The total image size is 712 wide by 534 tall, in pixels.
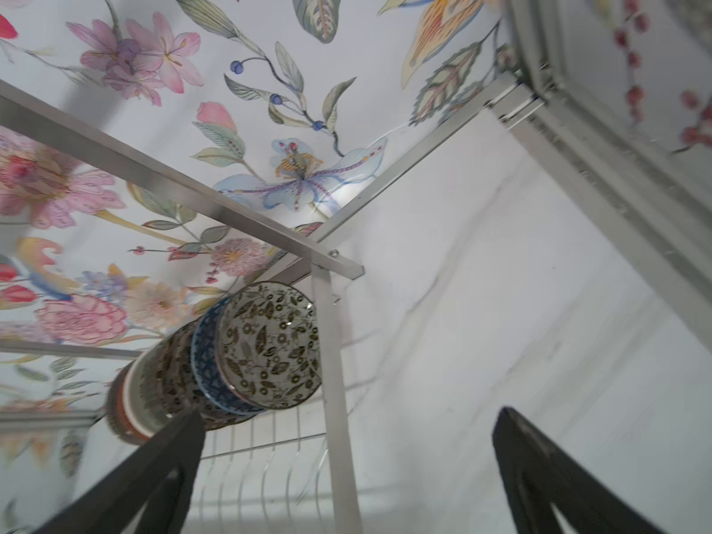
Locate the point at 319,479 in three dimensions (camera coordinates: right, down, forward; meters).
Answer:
(-0.039, 0.207, 0.322)

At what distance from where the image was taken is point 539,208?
262 millimetres

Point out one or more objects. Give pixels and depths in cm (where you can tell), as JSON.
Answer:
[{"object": "bowls", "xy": [271, 346], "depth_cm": 32.2}, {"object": "rack leg", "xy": [335, 370]}]

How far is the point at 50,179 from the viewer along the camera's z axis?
1.057 ft

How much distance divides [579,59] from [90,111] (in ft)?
1.576

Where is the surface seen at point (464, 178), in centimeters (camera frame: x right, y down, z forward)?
(11.4, -8.8, 31.5)

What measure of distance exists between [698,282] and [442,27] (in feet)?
0.949

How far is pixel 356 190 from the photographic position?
0.436 meters

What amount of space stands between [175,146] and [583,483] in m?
0.408

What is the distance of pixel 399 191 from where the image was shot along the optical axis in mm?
366

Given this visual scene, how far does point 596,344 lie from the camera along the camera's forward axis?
216 millimetres

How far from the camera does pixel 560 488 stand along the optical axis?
7.1 centimetres

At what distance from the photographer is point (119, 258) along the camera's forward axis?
43.6 cm

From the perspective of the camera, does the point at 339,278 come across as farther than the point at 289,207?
No

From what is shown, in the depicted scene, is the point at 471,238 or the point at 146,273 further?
the point at 146,273

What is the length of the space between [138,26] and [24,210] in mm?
269

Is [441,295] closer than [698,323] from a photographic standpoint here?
No

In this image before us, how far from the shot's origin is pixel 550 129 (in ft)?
0.955
